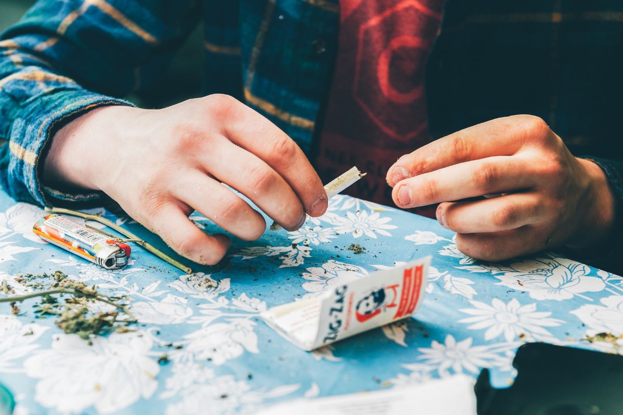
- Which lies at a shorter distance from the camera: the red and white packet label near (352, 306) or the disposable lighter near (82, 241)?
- The red and white packet label.
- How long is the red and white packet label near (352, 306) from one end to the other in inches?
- 3.1 inches.
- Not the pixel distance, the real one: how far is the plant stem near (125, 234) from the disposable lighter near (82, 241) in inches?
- 1.3 inches.
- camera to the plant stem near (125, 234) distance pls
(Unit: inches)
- 17.3 inches.
